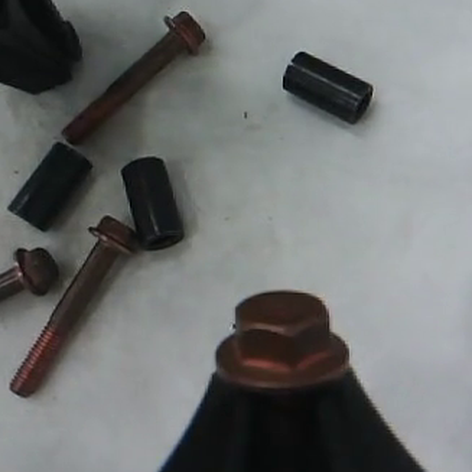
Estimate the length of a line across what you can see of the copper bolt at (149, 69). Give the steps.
Actual size ≈ 7.0 cm
Edge pixels: (84, 140), (194, 21)
Apparent size = √((194 − 84)² + (140 − 21)²) = 162 px
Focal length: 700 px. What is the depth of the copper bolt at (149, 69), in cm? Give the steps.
Depth = focal length × actual size ÷ apparent size = 700 × 7.0 ÷ 162 = 30.2 cm
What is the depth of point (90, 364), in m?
0.274
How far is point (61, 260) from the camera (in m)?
0.289
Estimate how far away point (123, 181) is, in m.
0.287
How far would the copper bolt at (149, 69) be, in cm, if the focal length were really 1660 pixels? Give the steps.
Depth = focal length × actual size ÷ apparent size = 1660 × 7.0 ÷ 162 = 71.7 cm
